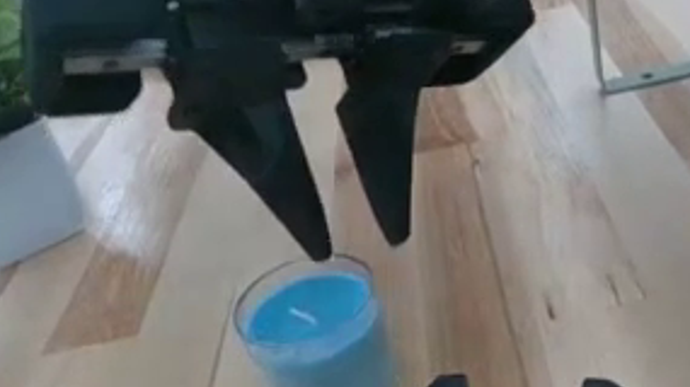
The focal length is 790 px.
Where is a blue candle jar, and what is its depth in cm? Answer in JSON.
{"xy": [320, 342], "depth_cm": 26.5}
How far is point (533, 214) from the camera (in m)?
0.374
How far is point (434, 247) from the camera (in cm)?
36.8
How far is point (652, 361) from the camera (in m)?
0.282
